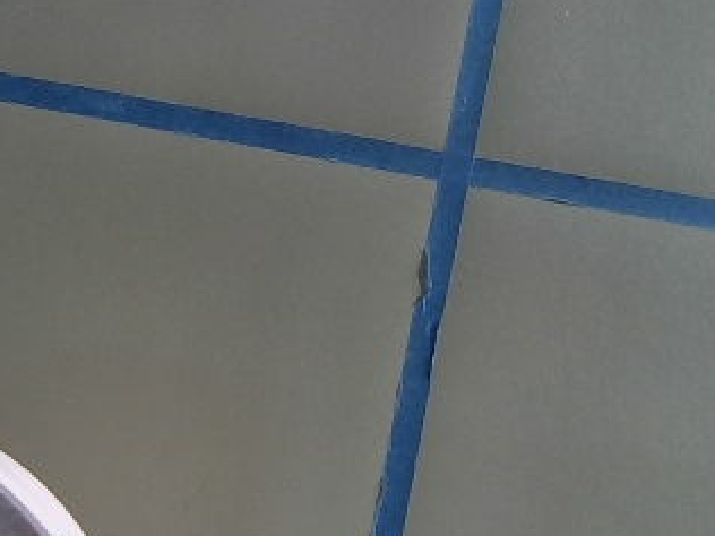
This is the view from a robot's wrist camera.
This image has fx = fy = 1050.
How far away from the viewer does point <431, 482> sit? 14.1 in
please estimate depth for point <695, 528> 14.1 in
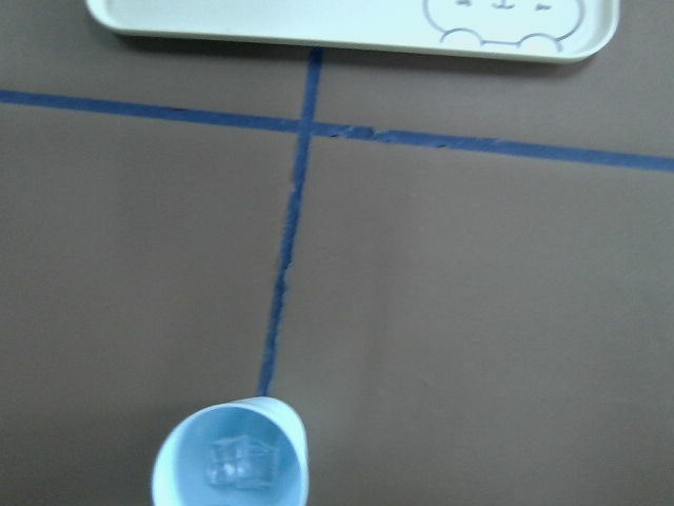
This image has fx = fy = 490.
How far away from the viewer does point <87, 61> sit? 14.3 in
please estimate depth for point <332, 200> 13.4 in
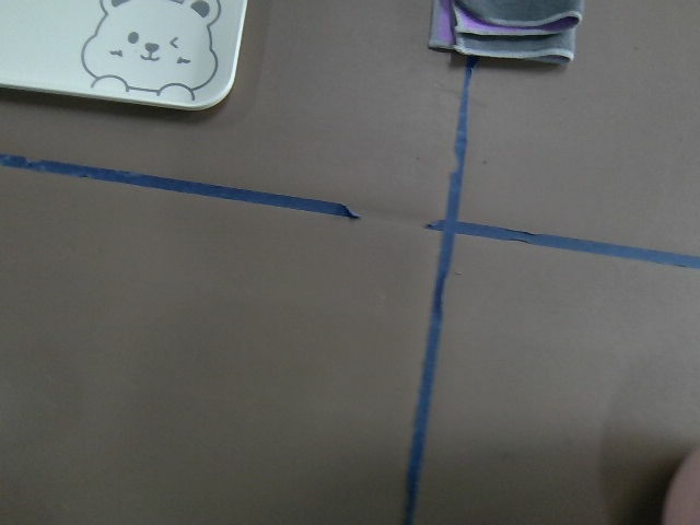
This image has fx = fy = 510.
How far away from the viewer does point <138, 319> sit? 15.5 in
please estimate depth for point <175, 456> 15.0 in
